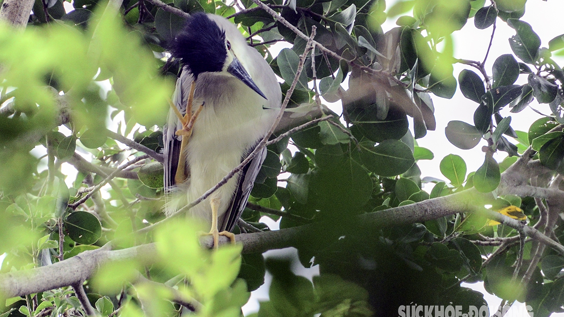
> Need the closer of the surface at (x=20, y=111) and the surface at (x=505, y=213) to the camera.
The surface at (x=20, y=111).
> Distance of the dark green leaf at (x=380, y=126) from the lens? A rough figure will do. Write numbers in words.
Eighty-five centimetres.
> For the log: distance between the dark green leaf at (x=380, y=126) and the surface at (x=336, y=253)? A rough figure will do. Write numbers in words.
Forty centimetres.
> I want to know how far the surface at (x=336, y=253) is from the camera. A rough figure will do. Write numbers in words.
Forty-nine centimetres.
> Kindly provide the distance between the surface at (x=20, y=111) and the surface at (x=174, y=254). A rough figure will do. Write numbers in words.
Sixteen centimetres.
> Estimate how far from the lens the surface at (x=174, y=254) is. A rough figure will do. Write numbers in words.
Forty-four centimetres.
